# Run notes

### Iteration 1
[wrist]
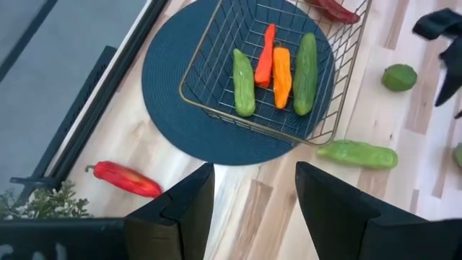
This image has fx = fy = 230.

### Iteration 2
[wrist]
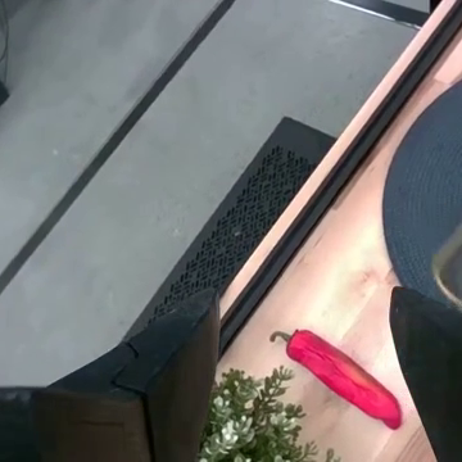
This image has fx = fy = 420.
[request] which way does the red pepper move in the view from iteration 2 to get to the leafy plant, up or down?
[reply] down
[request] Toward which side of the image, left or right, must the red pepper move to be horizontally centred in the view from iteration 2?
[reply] left
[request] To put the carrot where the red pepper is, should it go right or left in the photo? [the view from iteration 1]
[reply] left
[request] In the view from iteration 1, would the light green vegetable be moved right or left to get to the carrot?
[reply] left
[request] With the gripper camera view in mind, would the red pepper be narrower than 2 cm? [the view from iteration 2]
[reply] No
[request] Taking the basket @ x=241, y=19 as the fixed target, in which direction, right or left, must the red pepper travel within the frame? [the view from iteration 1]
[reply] right
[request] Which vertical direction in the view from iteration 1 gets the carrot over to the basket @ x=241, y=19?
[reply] up
